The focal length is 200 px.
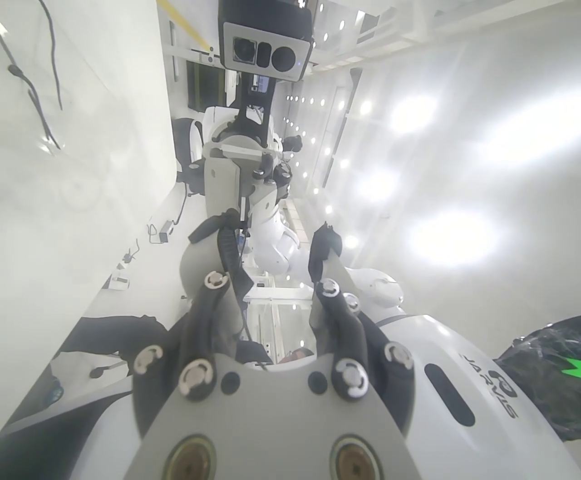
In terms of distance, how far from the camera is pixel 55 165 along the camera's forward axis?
204mm

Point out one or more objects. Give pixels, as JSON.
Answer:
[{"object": "strap", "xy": [244, 309]}, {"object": "dark cable", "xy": [34, 99]}]

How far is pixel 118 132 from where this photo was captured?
0.302m

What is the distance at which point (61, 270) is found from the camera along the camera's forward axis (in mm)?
222

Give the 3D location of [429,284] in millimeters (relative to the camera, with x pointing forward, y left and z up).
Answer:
(4001, -2964, -913)

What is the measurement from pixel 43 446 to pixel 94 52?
0.629 meters

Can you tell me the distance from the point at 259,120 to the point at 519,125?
477.9 cm

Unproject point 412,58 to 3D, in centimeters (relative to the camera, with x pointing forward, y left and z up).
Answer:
(426.7, -280.8, 378.2)

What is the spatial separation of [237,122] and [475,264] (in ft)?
15.411

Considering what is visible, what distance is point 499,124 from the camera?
316.8cm

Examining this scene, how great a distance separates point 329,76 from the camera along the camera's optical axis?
603.0 centimetres

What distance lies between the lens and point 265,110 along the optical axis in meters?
0.217

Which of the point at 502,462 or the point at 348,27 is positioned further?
the point at 348,27

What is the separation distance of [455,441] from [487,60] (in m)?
5.564

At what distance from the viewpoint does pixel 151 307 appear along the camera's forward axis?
2.181m

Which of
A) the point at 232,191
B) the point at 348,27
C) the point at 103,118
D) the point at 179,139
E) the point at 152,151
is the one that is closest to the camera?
the point at 232,191

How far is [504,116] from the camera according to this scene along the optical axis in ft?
10.250

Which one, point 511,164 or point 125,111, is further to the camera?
point 511,164
